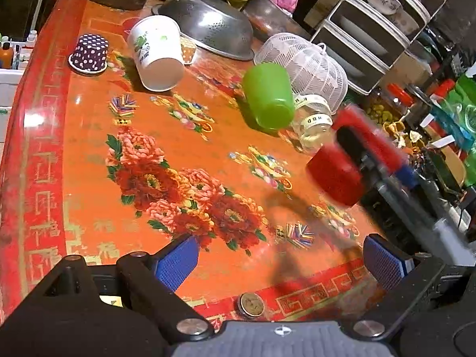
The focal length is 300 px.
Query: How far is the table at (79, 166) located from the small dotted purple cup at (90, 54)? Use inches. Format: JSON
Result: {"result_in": 5.6}
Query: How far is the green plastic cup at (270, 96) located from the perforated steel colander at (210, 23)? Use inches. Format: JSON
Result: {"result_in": 9.9}
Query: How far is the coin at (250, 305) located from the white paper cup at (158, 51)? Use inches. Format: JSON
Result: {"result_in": 10.4}
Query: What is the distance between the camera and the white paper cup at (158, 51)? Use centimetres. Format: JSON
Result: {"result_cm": 28.6}
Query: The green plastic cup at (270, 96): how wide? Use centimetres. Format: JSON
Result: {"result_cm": 6.5}
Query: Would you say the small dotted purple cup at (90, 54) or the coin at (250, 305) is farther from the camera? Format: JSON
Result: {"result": "small dotted purple cup"}
